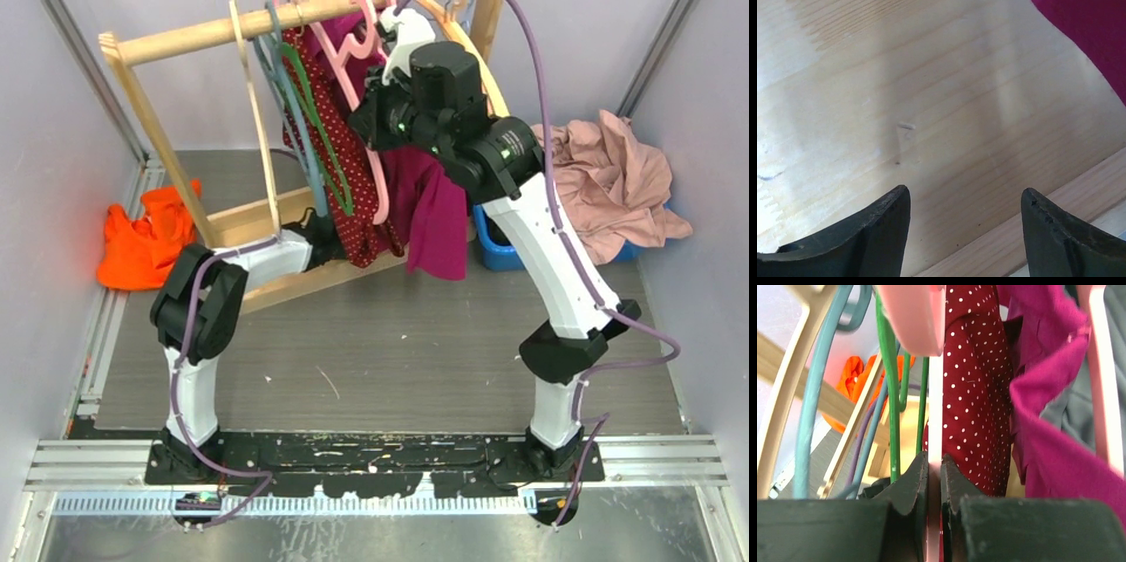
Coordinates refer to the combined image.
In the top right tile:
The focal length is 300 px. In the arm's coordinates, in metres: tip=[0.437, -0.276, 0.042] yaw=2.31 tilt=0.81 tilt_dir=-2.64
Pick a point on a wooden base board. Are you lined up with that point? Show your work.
Wooden base board: at (883, 96)
Where the gripper would land if lowered vertically: (955, 188)
Gap right in the image ~ -0.038 m
Gap up in the image ~ 0.049 m
Image right, in the arm's axes = (cos(yaw), sin(yaw)) = (cos(2.31), sin(2.31)) = (-0.674, 0.739)
Image up, in the arm's axes = (-sin(yaw), cos(yaw)) = (-0.739, -0.674)
Move = gap right * image right + gap up * image up = -0.038 * (-0.674, 0.739) + 0.049 * (-0.739, -0.674) = (-0.011, -0.061) m
Target = tip + move = (0.437, -0.276) + (-0.011, -0.061) = (0.426, -0.337) m
Distance to move = sqrt((-0.011)**2 + (-0.061)**2) = 0.062 m
Lined up (within 0.02 m)? 0.062 >= 0.02, so no
